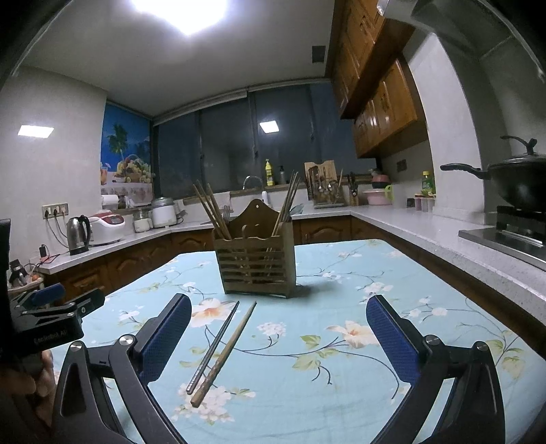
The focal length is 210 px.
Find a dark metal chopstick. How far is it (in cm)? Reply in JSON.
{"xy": [194, 381], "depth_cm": 17.6}
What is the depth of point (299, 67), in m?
1.645
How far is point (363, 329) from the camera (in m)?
0.245
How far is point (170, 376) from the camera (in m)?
0.178
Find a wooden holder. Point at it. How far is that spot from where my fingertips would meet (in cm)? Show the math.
Where the fingertips would meet: pixel (279, 292), depth ≈ 12.9 cm
Wooden holder: pixel (256, 261), depth ≈ 38.3 cm
Forward = object depth - fingertip depth = 38.3 - 12.9 = 25.4 cm
Right of the fingertips ≈ -3.9 cm
Down from the fingertips ≈ 1.3 cm
Distance = sqrt(forward^2 + right^2 + down^2) = sqrt(25.4^2 + (-3.9)^2 + 1.3^2) = 25.7 cm
